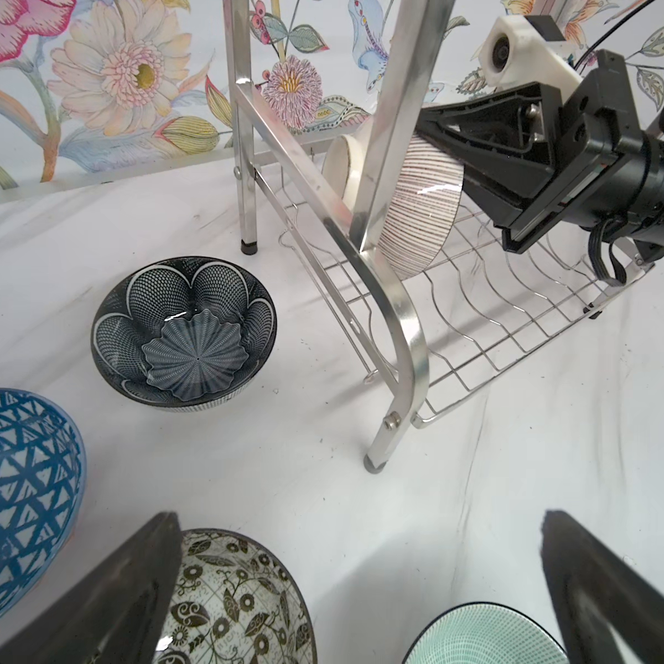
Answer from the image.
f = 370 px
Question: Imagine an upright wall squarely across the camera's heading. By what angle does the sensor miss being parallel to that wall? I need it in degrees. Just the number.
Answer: 56

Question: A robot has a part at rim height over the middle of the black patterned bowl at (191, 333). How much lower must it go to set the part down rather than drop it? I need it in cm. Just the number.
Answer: 4.3

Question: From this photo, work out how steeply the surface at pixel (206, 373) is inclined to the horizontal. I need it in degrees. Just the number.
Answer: 10

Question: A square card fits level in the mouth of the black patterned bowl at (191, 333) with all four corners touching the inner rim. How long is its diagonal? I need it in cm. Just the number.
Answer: 10.3

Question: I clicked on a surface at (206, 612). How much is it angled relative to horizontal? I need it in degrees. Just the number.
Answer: 21

